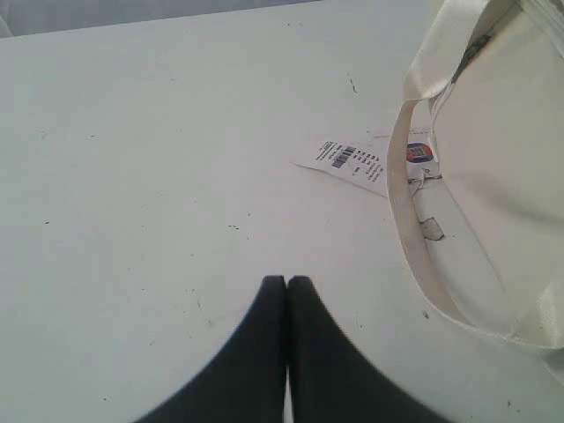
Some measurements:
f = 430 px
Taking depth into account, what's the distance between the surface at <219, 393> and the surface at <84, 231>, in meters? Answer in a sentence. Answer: Measured point to point, the surface at <219, 393> and the surface at <84, 231> are 0.297 meters apart.
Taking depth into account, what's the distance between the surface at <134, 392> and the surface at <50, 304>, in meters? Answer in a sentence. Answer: Measured point to point, the surface at <134, 392> and the surface at <50, 304> are 0.091 meters apart.
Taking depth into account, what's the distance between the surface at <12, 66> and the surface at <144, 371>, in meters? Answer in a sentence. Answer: Measured point to point, the surface at <12, 66> and the surface at <144, 371> are 0.518 meters apart.
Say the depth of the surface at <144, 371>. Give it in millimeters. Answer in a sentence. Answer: Relative to the camera, the surface at <144, 371> sits at a depth of 241 millimeters.
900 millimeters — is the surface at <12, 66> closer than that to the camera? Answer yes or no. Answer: Yes
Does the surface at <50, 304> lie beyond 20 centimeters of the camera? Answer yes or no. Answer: Yes
